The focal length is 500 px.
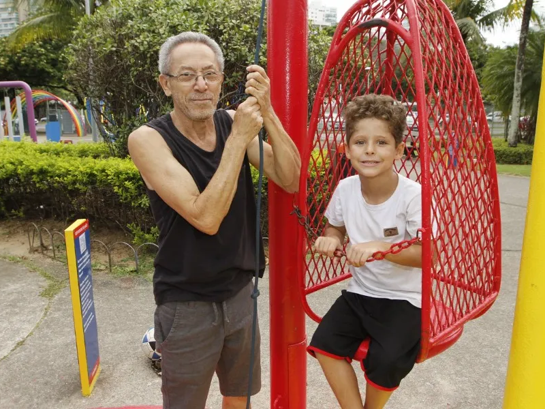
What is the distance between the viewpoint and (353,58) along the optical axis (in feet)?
7.40

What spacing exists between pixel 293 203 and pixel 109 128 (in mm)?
4919

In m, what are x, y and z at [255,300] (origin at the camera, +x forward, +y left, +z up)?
(1.94, 0.06, -0.37)

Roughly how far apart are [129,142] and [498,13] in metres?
23.4

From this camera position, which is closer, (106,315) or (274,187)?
(274,187)

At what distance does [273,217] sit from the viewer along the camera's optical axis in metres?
2.07

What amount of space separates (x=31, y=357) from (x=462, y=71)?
3.25 m

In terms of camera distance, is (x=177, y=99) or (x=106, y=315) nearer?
(x=177, y=99)

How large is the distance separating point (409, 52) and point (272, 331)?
2671 millimetres

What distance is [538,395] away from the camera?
4.16 ft

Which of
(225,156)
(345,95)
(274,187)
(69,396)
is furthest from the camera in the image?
(69,396)

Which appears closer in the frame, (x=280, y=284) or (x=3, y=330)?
(x=280, y=284)

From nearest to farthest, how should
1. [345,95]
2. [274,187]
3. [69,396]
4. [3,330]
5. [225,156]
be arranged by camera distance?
[225,156]
[274,187]
[345,95]
[69,396]
[3,330]

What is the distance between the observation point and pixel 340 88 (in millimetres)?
2207

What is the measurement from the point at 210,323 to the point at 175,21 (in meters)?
4.03

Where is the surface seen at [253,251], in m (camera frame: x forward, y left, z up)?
(2.01, 0.08, -0.19)

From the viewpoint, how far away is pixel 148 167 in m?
1.73

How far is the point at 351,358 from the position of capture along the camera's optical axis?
6.36 ft

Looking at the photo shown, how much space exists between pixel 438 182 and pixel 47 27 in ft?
74.8

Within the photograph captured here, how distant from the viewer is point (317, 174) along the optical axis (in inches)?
88.9

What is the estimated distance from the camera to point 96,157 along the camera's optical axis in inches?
284

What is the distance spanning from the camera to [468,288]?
2.03 meters

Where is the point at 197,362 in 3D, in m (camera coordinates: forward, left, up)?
(1.89, 0.29, -0.60)
